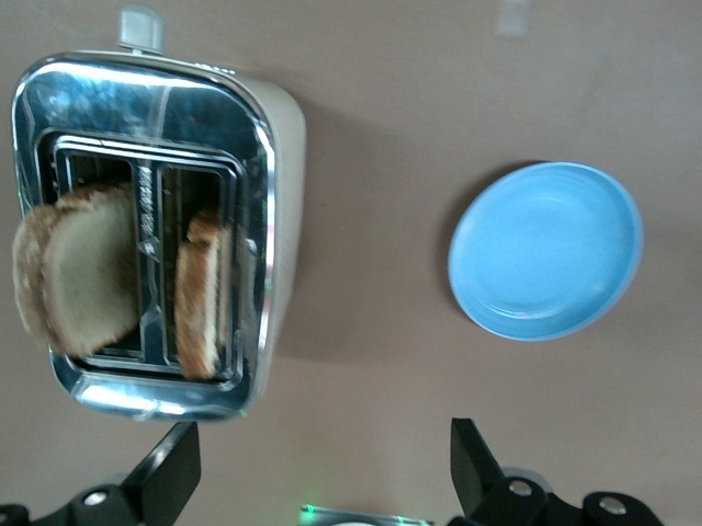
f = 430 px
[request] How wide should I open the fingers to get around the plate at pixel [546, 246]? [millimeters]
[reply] 199 millimeters, roughly.
